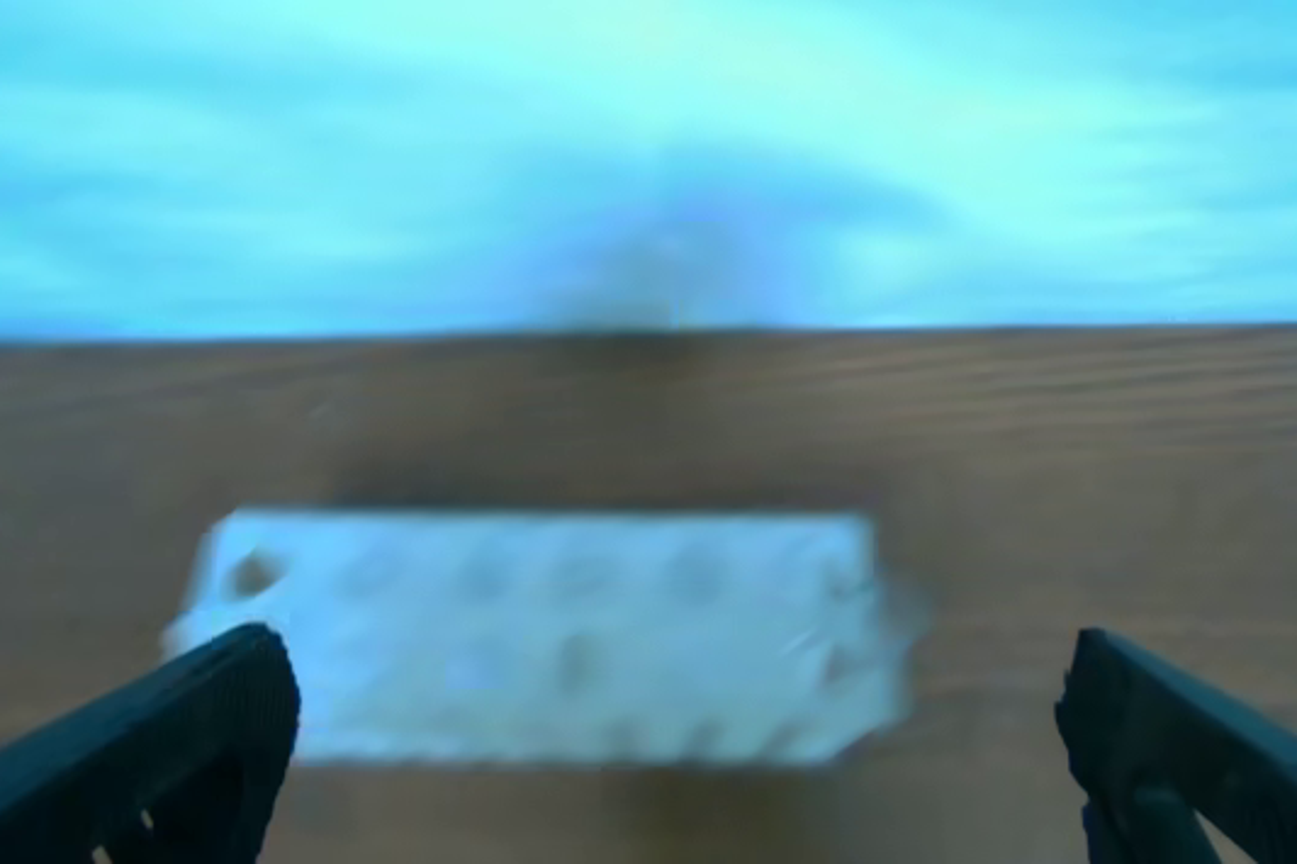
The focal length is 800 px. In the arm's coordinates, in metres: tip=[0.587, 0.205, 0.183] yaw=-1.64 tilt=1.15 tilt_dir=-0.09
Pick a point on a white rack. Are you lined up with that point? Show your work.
White rack: at (548, 634)
Spot straight below the gripper: (688, 822)
Gap right in the image: about -0.036 m
Gap up in the image: about 0.035 m
Image right, in the arm's axes = (cos(yaw), sin(yaw)) = (cos(-1.64), sin(-1.64)) = (-0.069, -0.998)
Image up, in the arm's axes = (-sin(yaw), cos(yaw)) = (0.998, -0.069)
Move = gap right * image right + gap up * image up = -0.036 * (-0.069, -0.998) + 0.035 * (0.998, -0.069) = (0.037, 0.034) m
Target = tip + move = (0.587, 0.205) + (0.037, 0.034) = (0.624, 0.239) m
Length of the move = sqrt(0.037^2 + 0.034^2) = 0.050 m
Lined up (within 0.02 m)? 0.050 >= 0.02, so no
